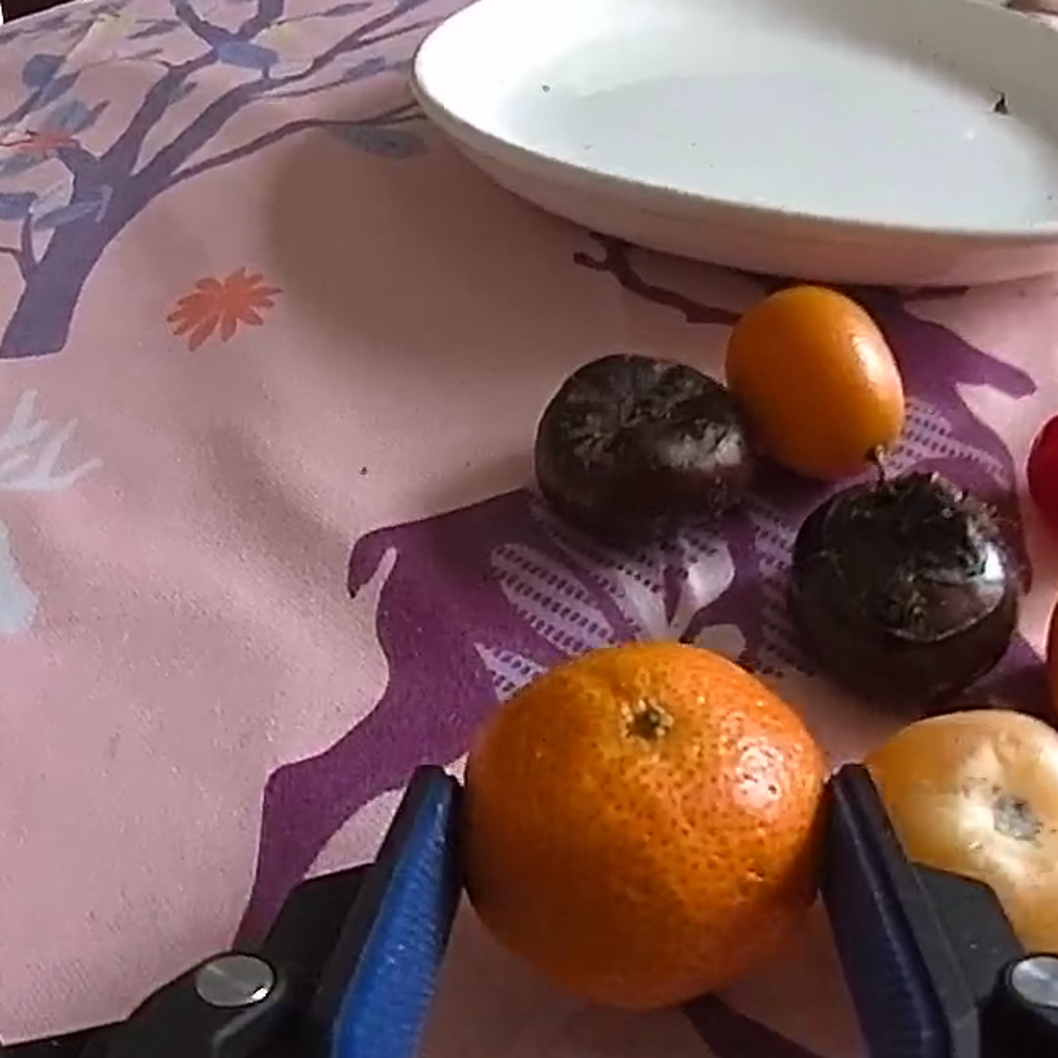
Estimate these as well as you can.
Q1. Looking at the picture, what's the actual width of the mandarin?
[1] 151 millimeters
[2] 291 millimeters
[3] 41 millimeters
[4] 79 millimeters
A1. [3]

Q2. Which sits in front relative to the camera, the pale yellowish fruit or the white plate?
[1] the white plate
[2] the pale yellowish fruit
A2. [2]

Q3. Quick one: depth of the mandarin?
[1] 57 millimeters
[2] 106 millimeters
[3] 31 millimeters
A3. [2]

